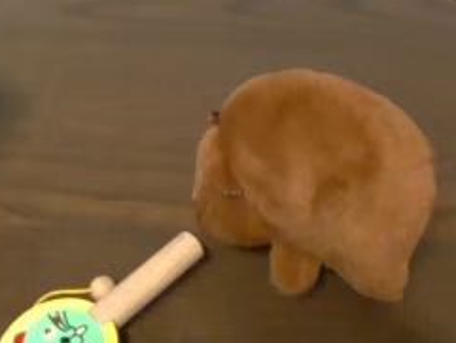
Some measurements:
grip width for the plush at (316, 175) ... 106 mm
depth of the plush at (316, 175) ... 246 mm
